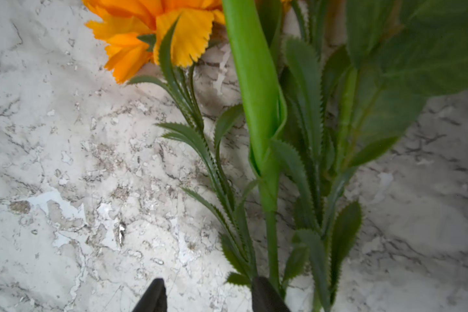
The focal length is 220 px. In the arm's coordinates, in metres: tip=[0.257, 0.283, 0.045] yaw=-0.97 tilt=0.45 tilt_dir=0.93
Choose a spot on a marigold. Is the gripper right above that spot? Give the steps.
Marigold: at (138, 5)
Where the gripper would land: (215, 253)
Error right in the image: about -0.029 m
Error up in the image: about 0.115 m
Image right, in the arm's axes = (cos(yaw), sin(yaw)) = (cos(-0.97), sin(-0.97)) = (0.565, -0.825)
Image up, in the arm's axes = (-sin(yaw), cos(yaw)) = (0.825, 0.565)
Move = error right * image right + error up * image up = -0.029 * (0.565, -0.825) + 0.115 * (0.825, 0.565) = (0.078, 0.089) m
New position = tip + move = (0.257, 0.283) + (0.078, 0.089) = (0.335, 0.372) m
Distance to move = sqrt(0.078^2 + 0.089^2) = 0.118 m
Lined up (within 0.02 m)? 0.118 >= 0.02, so no
